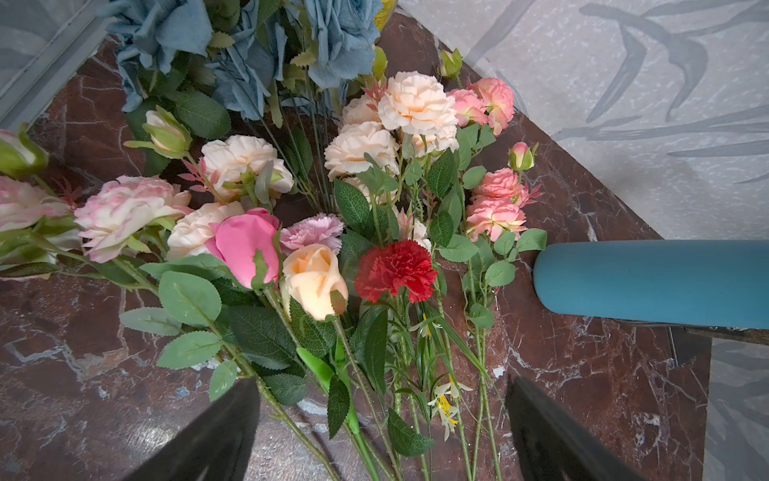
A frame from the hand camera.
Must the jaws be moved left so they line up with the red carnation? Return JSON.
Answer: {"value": false}
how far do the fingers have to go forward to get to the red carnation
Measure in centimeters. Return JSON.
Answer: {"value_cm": 13.1}
